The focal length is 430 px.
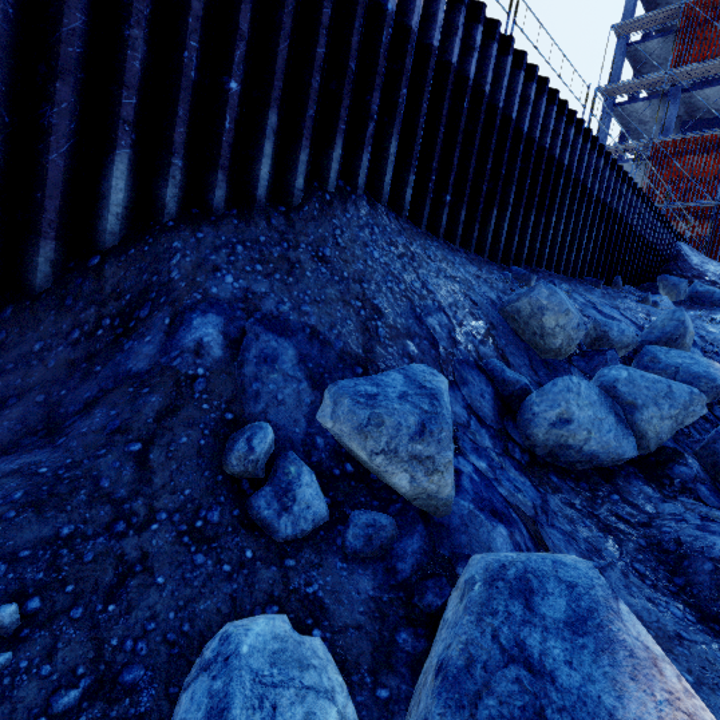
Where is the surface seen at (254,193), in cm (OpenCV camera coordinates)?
(-126, -202, 519)

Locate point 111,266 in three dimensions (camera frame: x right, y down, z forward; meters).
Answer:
(-2.41, -0.91, 4.23)

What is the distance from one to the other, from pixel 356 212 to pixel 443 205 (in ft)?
7.30

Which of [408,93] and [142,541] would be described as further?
[408,93]

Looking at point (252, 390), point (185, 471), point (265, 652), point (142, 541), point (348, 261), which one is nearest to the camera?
point (265, 652)

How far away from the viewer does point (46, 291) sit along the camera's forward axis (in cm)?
406

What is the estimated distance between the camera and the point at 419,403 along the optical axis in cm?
294

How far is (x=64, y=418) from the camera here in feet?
11.1

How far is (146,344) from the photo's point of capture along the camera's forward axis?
375cm

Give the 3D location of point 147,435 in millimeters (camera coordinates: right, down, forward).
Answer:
(-1491, 529, 3079)

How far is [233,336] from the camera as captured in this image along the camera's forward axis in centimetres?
391

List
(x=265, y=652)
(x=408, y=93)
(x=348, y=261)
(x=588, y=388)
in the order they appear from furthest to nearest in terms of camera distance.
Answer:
1. (x=408, y=93)
2. (x=348, y=261)
3. (x=588, y=388)
4. (x=265, y=652)

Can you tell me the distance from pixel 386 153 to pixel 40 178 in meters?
4.36

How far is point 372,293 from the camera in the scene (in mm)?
5079

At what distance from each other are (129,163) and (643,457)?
639cm

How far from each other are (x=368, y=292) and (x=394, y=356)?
959 mm

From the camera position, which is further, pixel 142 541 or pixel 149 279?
pixel 149 279

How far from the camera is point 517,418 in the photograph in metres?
4.77

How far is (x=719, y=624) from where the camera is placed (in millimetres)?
3026

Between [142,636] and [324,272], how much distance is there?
3.75 meters

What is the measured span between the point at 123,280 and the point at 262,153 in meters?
2.26

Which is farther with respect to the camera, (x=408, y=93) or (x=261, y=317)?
(x=408, y=93)

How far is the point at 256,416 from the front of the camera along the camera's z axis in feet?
11.3
